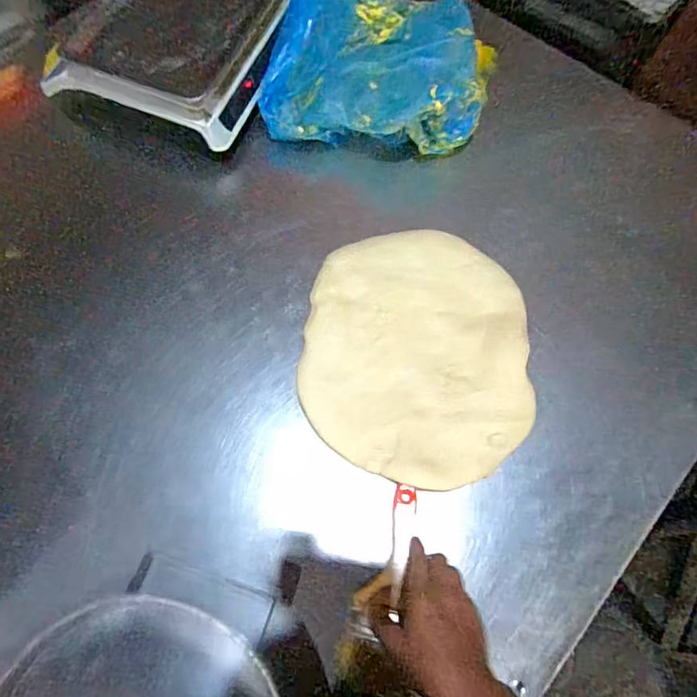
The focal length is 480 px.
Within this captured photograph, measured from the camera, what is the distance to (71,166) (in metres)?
0.782

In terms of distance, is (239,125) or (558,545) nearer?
(558,545)

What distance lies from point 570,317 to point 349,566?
1.377ft

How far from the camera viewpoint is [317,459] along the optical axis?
0.588m

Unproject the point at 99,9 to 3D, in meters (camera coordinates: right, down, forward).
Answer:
(-0.381, -0.519, 0.701)

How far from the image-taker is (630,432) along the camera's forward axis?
24.48 inches

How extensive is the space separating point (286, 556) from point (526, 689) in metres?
0.280

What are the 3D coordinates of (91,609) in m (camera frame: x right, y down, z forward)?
(-0.276, 0.279, 0.522)

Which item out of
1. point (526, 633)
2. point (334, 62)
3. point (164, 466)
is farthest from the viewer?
point (334, 62)

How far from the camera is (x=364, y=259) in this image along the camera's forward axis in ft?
2.157

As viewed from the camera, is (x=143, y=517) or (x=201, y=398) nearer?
(x=143, y=517)

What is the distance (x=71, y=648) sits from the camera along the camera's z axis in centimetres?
50.3

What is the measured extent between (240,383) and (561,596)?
0.443 meters

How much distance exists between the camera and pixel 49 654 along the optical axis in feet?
1.621

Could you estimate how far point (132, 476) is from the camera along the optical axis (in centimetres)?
58.2

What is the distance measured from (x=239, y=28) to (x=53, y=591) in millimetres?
790

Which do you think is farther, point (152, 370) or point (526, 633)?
point (152, 370)

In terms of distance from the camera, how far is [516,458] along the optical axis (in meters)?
0.598

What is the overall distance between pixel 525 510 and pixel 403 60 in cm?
62.2

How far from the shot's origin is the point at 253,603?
541 millimetres

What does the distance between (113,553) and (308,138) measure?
606 millimetres

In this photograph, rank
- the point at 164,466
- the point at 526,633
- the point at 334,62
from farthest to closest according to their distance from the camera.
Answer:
the point at 334,62
the point at 164,466
the point at 526,633

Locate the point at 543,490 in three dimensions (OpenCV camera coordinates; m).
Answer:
(0.227, 0.165, 0.585)
